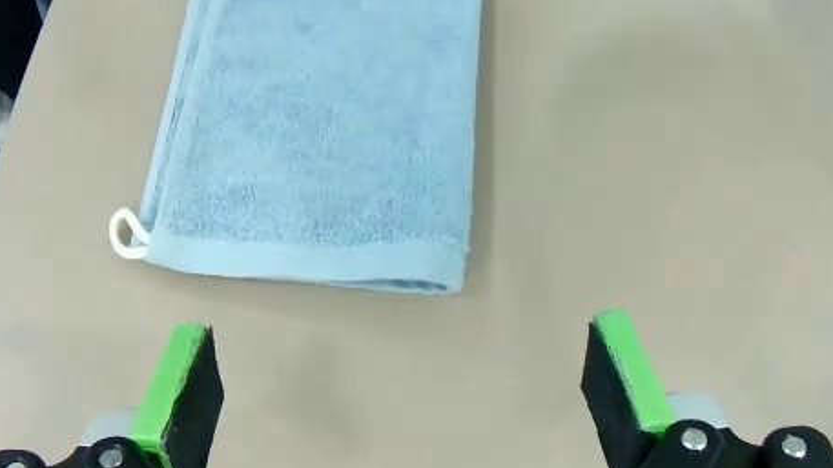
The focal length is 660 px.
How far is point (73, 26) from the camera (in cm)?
38.5
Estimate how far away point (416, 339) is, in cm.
31.1
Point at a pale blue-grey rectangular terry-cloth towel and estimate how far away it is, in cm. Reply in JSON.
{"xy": [312, 161], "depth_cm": 34.3}
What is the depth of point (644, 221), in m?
0.332
